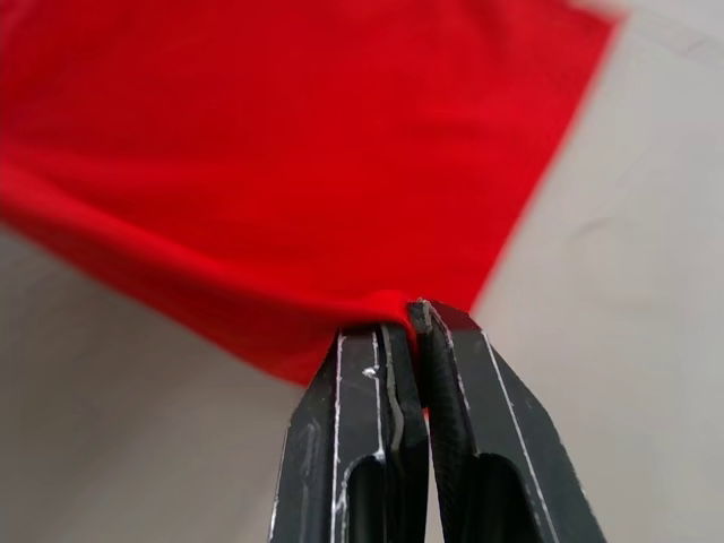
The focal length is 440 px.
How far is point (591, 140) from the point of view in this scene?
0.200m

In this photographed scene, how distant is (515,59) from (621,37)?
0.224ft

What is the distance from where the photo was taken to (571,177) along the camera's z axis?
0.625ft

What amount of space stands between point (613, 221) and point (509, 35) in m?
0.107

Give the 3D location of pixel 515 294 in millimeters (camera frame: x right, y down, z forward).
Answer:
(58, 10, 165)

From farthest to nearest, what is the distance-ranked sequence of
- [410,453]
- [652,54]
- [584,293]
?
[652,54], [584,293], [410,453]

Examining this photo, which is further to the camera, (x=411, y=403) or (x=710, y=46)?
(x=710, y=46)

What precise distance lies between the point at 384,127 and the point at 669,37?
172 mm

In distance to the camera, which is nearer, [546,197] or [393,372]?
[393,372]

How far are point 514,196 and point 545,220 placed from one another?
0.016 meters

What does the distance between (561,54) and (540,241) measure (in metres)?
0.111

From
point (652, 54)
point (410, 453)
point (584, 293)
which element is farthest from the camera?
point (652, 54)

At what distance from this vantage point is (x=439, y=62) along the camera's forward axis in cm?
20.7

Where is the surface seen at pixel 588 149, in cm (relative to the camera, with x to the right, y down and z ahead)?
(10.3, -5.4, 19.8)

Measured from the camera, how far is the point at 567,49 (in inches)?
8.76

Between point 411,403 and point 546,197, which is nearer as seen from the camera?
point 411,403

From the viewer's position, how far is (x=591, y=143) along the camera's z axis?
0.655 feet

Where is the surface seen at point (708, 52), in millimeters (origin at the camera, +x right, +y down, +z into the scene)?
(185, -115, 231)

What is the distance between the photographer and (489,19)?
0.220 metres

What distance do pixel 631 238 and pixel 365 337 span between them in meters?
0.157

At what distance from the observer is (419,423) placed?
64 millimetres

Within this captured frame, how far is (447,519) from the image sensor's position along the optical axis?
65mm

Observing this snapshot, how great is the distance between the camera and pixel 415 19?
0.705ft
